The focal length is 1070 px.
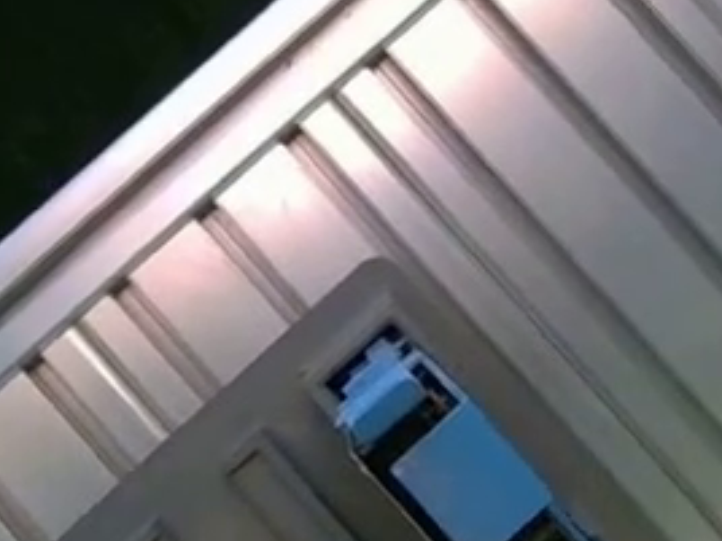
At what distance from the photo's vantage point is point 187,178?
370 millimetres

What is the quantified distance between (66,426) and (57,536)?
0.038 meters

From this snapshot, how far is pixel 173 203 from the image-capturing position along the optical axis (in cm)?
37.0

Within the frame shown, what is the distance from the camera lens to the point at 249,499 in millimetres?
355

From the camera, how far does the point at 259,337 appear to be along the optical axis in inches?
14.49

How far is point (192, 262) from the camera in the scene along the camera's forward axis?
369 mm

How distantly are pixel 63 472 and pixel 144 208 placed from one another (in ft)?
0.311

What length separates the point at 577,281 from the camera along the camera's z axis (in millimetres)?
371

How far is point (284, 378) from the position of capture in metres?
0.362

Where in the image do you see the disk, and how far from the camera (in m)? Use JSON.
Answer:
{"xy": [462, 485], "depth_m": 0.212}

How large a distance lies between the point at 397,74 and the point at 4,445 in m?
0.187

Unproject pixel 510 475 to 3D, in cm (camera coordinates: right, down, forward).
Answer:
(2.9, 4.0, 21.3)

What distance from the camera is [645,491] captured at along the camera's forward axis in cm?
37.2

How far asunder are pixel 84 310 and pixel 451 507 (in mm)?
197

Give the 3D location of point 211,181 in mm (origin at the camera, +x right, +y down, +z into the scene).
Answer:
(-52, -31, 370)

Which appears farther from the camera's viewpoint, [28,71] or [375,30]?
[28,71]

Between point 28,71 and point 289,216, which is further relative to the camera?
point 28,71

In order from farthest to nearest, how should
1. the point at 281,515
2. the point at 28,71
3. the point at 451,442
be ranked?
the point at 28,71
the point at 281,515
the point at 451,442
